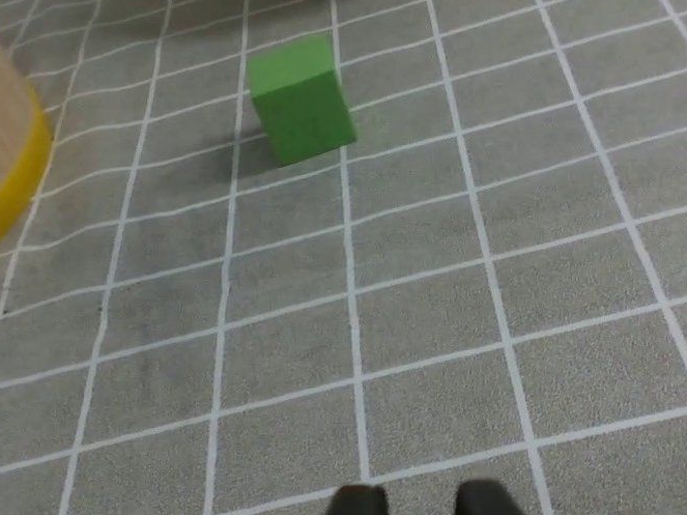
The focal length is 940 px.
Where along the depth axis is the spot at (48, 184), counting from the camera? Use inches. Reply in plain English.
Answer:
Looking through the camera, the spot at (48, 184) is about 18.0 inches away.
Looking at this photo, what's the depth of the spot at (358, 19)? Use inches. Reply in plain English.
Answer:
The distance between the lens and the spot at (358, 19) is 19.3 inches.
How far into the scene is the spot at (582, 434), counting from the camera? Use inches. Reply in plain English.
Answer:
The estimated depth of the spot at (582, 434) from the camera is 10.3 inches.
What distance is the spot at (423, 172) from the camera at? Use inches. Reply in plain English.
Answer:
Along the camera's viewing axis, the spot at (423, 172) is 14.8 inches out.
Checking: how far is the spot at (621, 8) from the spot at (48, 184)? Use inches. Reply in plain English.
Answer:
The estimated distance from the spot at (48, 184) to the spot at (621, 8) is 10.9 inches.
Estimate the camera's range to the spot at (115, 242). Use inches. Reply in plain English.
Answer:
The distance between the lens and the spot at (115, 242) is 15.8 inches.
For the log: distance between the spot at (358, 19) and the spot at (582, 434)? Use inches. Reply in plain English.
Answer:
Measured point to point, the spot at (358, 19) and the spot at (582, 434) are 11.5 inches apart.
